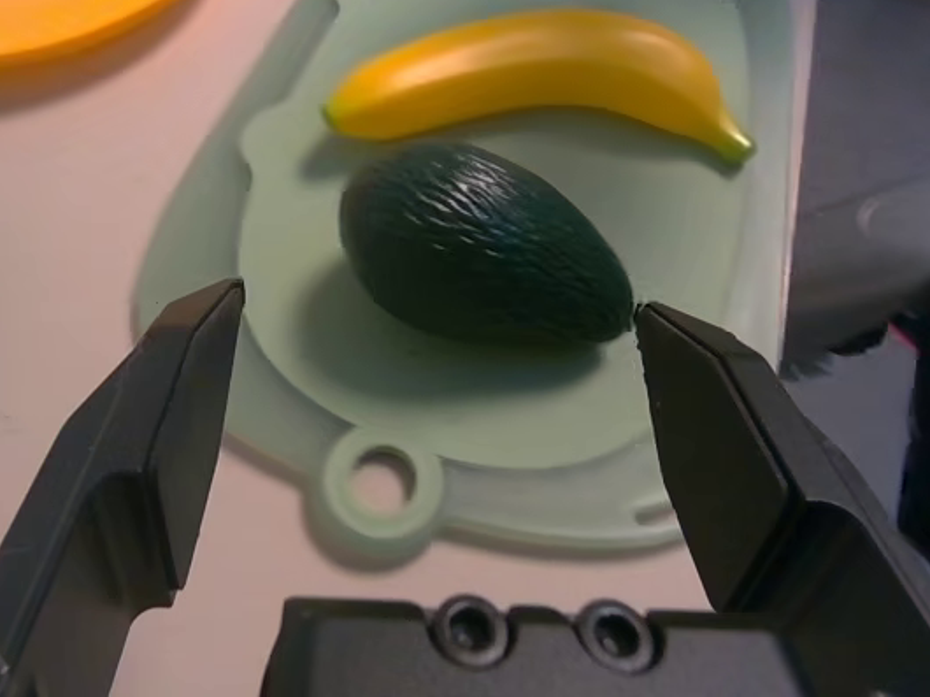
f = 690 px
What's the end-to-end length of the avocado? A rough figure will do.
82 millimetres.
How wide must the gripper open to fit around the avocado? A rough figure will do.
53 millimetres.
Which would the camera see as farther away: the avocado or the banana?
The banana.
